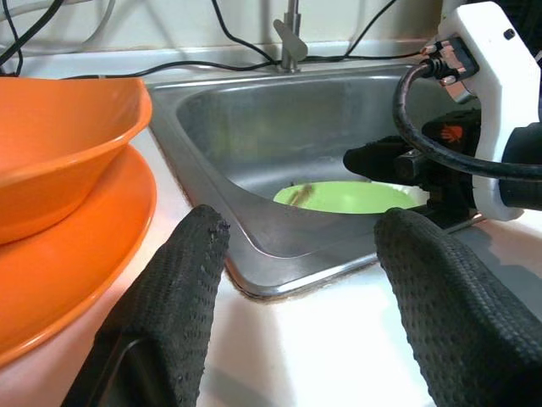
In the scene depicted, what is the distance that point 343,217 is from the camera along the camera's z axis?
0.230 metres

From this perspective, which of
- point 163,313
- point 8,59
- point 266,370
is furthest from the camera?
point 8,59

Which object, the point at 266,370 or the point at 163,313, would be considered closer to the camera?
the point at 163,313

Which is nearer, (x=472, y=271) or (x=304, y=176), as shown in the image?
(x=472, y=271)

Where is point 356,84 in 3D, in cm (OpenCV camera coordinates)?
(14.9, -21.6, 60.2)

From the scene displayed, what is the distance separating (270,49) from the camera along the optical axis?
0.593m

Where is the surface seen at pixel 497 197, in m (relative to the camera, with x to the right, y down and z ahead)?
(0.124, -0.005, 0.185)

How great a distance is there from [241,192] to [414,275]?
0.608ft

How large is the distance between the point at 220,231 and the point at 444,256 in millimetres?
57

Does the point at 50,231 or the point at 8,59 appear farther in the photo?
the point at 8,59

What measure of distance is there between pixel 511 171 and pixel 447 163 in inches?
0.89

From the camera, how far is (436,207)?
0.720ft

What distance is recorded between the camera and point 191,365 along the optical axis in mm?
69

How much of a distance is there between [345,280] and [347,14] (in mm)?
633

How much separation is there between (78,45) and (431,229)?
1.848 ft

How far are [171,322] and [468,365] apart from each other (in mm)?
54

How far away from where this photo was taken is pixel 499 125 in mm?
173

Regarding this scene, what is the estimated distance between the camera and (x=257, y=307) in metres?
0.163

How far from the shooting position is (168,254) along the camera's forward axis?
7.4 cm

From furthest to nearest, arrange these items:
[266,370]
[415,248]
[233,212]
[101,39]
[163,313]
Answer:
1. [101,39]
2. [233,212]
3. [266,370]
4. [415,248]
5. [163,313]

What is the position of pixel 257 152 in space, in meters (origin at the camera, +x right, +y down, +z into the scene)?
(-0.025, -0.090, 0.571)

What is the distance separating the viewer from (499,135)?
174 mm

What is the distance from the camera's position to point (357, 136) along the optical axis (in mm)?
653
